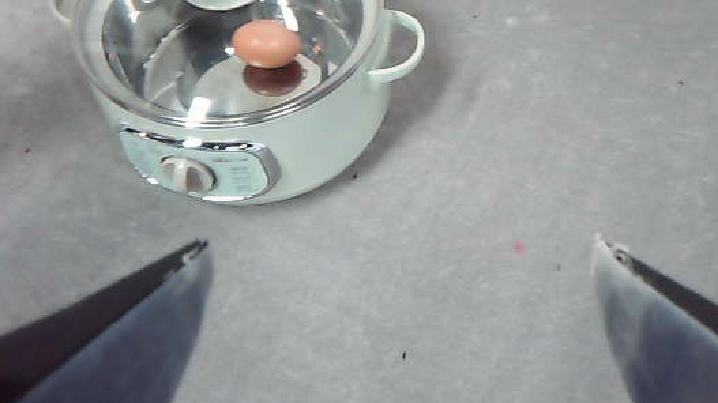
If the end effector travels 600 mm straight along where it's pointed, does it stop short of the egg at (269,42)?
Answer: no
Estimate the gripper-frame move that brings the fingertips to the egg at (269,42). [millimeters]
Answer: left by 116 mm, down by 35 mm and forward by 374 mm
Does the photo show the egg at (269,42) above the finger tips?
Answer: yes
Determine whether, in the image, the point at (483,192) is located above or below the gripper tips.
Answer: above
